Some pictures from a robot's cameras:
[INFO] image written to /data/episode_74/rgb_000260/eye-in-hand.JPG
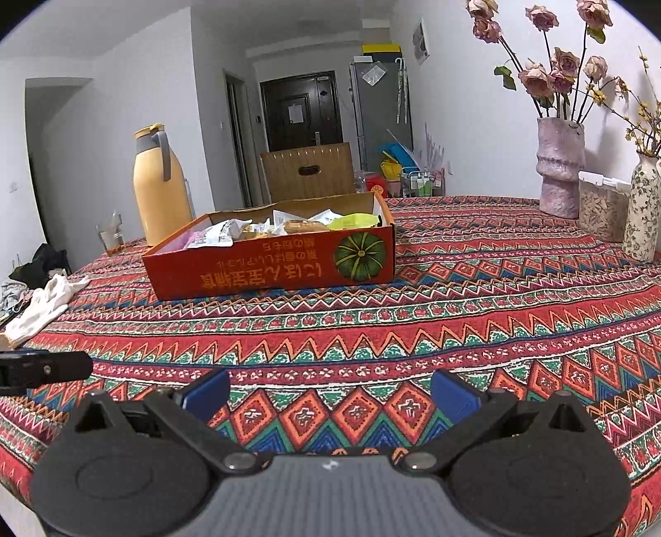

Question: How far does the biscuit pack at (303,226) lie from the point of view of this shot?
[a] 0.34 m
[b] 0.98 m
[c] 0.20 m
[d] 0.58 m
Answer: [a] 0.34 m

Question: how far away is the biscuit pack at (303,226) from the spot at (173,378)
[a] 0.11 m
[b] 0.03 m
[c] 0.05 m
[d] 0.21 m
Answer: [d] 0.21 m

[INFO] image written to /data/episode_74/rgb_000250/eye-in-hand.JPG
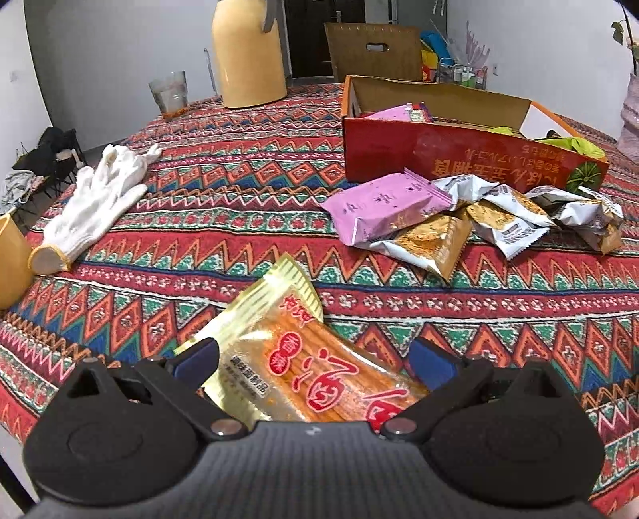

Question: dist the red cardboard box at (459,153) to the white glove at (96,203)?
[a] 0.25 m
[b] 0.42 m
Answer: [b] 0.42 m

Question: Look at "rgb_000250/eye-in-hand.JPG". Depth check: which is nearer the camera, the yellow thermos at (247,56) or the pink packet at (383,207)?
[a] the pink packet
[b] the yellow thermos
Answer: [a] the pink packet

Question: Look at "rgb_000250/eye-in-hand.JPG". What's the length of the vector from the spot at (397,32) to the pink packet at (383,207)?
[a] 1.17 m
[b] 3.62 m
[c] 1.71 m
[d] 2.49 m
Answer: [a] 1.17 m

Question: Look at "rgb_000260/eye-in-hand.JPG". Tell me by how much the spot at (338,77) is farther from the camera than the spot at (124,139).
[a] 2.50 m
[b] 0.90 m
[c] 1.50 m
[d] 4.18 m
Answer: [c] 1.50 m

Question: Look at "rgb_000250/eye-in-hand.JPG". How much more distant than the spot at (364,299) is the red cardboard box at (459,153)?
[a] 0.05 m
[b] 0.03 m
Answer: [a] 0.05 m

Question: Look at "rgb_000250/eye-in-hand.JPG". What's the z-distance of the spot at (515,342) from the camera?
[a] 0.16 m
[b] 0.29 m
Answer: [a] 0.16 m

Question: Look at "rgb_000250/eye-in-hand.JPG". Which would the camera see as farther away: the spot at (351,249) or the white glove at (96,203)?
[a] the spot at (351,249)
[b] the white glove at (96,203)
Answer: [b] the white glove at (96,203)

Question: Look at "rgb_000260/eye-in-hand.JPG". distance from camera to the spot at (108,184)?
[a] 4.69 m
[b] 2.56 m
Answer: [b] 2.56 m

